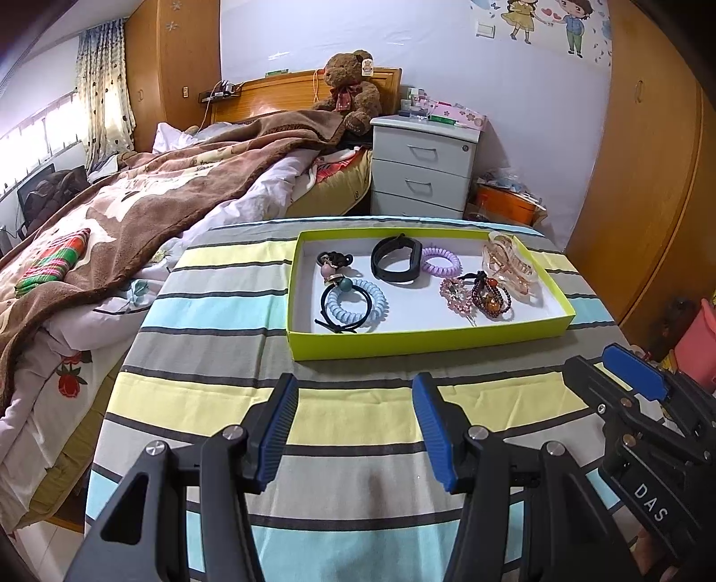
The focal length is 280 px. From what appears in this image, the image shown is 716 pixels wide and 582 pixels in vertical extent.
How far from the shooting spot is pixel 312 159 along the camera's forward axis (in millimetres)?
852

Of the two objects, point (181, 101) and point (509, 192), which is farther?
point (181, 101)

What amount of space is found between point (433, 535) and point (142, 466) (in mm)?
161

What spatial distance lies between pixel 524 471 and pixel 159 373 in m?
0.263

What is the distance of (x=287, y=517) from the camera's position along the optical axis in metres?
0.130

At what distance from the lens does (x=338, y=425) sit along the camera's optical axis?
7.02 inches

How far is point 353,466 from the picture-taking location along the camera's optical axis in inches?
6.22

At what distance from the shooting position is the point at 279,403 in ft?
0.304

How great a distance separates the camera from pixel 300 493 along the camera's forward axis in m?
0.143

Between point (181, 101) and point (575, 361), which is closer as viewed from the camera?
point (575, 361)

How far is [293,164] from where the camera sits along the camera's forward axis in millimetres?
730

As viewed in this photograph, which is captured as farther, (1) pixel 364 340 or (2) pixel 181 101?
(2) pixel 181 101

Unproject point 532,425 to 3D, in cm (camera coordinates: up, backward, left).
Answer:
(-9.4, -17.1, -14.2)

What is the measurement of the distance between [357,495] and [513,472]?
0.116m

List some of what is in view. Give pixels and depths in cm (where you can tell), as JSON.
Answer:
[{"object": "bead bracelet", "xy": [490, 300]}, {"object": "clear hair clip", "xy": [510, 264]}, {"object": "blue coil tie", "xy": [356, 305]}, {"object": "purple coil tie", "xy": [441, 264]}, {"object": "black band", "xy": [396, 264]}, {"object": "striped cloth", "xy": [215, 403], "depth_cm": 18.3}]

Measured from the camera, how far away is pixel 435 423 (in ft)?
0.278

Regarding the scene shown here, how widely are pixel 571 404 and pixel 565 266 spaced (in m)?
0.253

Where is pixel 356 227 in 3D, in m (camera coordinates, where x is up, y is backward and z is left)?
(0.111, -0.368, -0.003)
